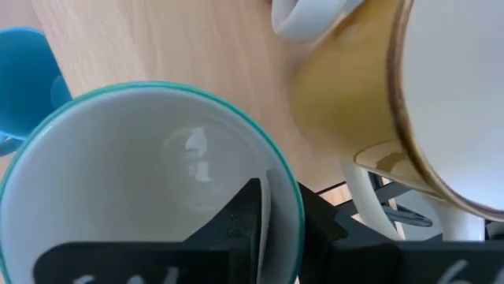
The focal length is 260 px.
Input: Is the handle at (303,18) within a radius of 2 inches around the gripper fingertips?
Output: No.
Input: Range to the blue mug at (34,90) in inches?
Output: Roughly 10.1 inches.
Input: What's the planar correction from the current tool axis to the blue mug at (34,90) in inches?
Output: Left by 9.0 inches, then up by 0.7 inches.
